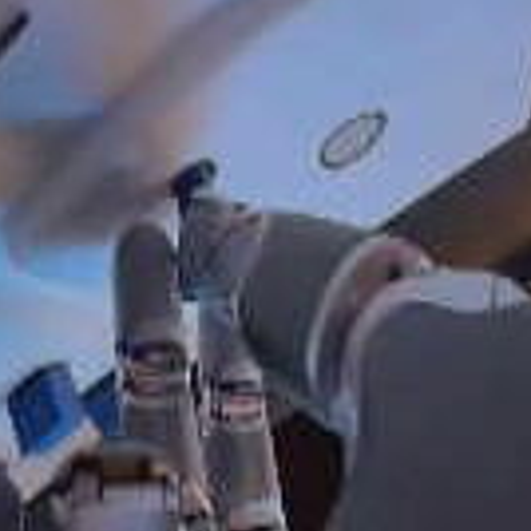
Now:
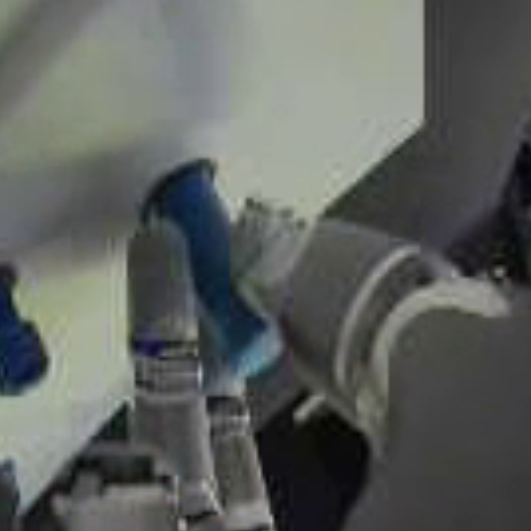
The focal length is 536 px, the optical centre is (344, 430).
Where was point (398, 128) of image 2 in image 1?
[501, 129]
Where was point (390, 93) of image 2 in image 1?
[513, 91]
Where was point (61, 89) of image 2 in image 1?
[312, 14]
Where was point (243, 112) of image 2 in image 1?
[414, 79]
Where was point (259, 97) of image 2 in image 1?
[428, 69]
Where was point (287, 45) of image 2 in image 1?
[460, 30]
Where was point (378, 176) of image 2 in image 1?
[475, 175]
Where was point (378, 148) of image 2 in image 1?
[488, 140]
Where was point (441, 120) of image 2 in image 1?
out of view
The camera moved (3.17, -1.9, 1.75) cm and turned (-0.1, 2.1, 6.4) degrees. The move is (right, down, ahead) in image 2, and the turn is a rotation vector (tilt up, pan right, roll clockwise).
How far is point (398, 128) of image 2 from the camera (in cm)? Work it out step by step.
In image 1: (501, 129)
Lens distortion: too large to triangulate
Depth by eye ≈ 20.9 cm
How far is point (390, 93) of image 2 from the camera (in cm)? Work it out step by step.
In image 1: (513, 91)
Lens distortion: too large to triangulate
Depth by eye ≈ 17.8 cm
